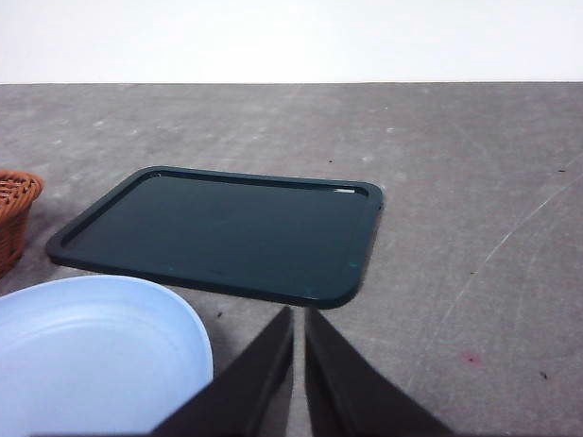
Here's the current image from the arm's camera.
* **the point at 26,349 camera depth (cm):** 27.7
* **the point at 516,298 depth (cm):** 28.0
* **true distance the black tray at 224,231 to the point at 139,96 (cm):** 48.4
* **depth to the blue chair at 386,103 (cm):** not visible
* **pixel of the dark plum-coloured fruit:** dark plum-coloured fruit not visible
